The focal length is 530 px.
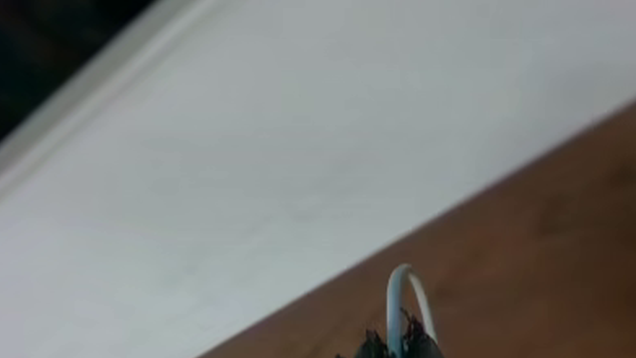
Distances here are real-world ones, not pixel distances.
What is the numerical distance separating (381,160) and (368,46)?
13.7 centimetres

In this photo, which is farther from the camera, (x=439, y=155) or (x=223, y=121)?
(x=439, y=155)

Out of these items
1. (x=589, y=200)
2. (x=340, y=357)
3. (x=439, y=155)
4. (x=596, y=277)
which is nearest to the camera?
(x=596, y=277)

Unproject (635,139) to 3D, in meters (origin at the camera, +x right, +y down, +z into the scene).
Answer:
(0.335, -0.043, 0.522)

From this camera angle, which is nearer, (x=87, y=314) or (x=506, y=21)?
(x=506, y=21)

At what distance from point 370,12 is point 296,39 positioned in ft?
0.230

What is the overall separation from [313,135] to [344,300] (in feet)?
0.768

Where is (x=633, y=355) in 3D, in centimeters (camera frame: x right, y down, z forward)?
(26.6, 14.9, 41.1)

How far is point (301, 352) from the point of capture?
666mm

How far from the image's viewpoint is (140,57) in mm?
496

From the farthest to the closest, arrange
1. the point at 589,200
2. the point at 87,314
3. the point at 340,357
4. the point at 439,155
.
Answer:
the point at 87,314, the point at 340,357, the point at 439,155, the point at 589,200

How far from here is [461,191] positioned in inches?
24.36

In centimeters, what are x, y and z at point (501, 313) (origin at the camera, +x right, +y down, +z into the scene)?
(18.7, 13.6, 51.4)

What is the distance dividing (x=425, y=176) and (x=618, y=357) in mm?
273

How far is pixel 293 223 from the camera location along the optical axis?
0.633m

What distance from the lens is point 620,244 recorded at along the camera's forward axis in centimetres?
47.1

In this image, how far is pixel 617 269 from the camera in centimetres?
46.1

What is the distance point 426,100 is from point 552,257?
20.5cm

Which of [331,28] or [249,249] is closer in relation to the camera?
[331,28]

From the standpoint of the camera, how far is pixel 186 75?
1.644 ft

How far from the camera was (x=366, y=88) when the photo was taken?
520mm

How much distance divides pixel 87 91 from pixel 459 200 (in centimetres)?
41.6

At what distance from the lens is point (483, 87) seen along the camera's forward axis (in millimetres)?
526
